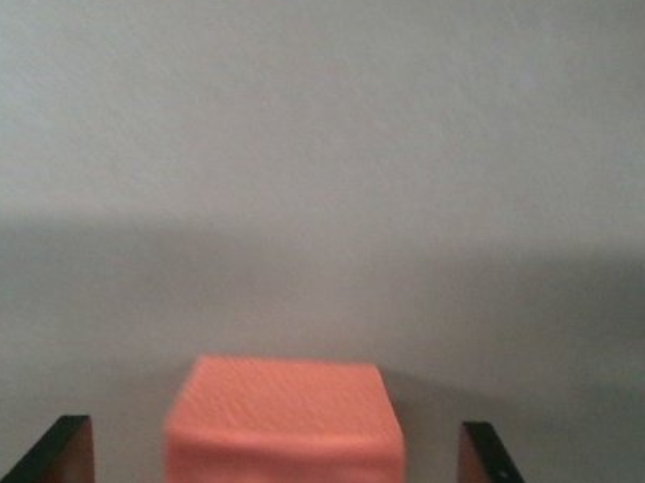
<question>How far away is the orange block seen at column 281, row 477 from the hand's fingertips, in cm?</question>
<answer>1.4</answer>
